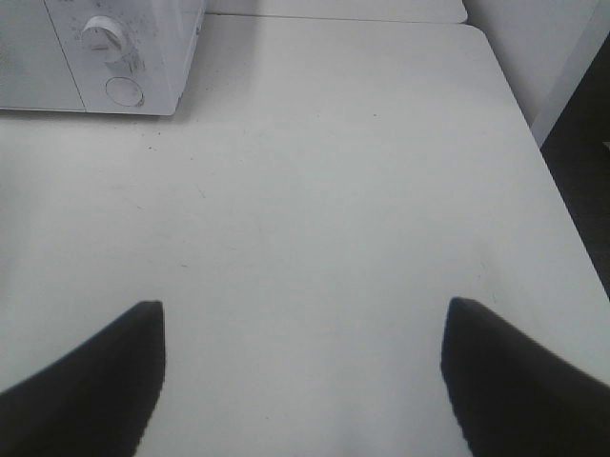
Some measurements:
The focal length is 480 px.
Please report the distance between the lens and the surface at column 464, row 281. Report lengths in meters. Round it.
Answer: The depth is 0.41 m.
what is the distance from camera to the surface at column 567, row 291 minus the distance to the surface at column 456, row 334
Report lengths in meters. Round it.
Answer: Around 0.29 m deeper.
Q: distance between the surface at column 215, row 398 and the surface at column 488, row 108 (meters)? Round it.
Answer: About 0.44 m.
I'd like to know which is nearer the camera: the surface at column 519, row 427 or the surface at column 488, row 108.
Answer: The surface at column 519, row 427 is in front.
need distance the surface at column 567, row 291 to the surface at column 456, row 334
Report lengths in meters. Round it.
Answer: It comes to 0.35 m.
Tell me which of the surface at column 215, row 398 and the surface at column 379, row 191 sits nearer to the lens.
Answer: The surface at column 215, row 398 is nearer the lens.
